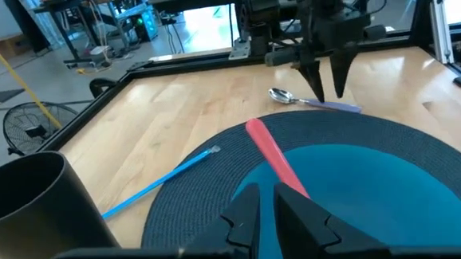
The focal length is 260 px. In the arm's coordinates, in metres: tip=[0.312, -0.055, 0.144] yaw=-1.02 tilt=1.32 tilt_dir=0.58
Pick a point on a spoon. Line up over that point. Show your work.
Spoon: at (313, 101)
Where the gripper would land: below the picture
Offset right in the picture ≈ 0.105 m
Offset up in the picture ≈ 0.337 m
Picture right, in the arm's axes = (cos(yaw), sin(yaw)) = (cos(-1.02), sin(-1.02)) = (0.523, -0.852)
Picture up, in the arm's axes = (-sin(yaw), cos(yaw)) = (0.852, 0.523)
Move = offset right × picture right + offset up × picture up = 0.105 × (0.523, -0.852) + 0.337 × (0.852, 0.523) = (0.342, 0.087) m
Goal = tip + move = (0.312, -0.055) + (0.342, 0.087) = (0.654, 0.032) m
Length of the move = √(0.342² + 0.087²) = 0.353 m
Lined up already (within 0.02 m)? 0.353 ≥ 0.02, so no
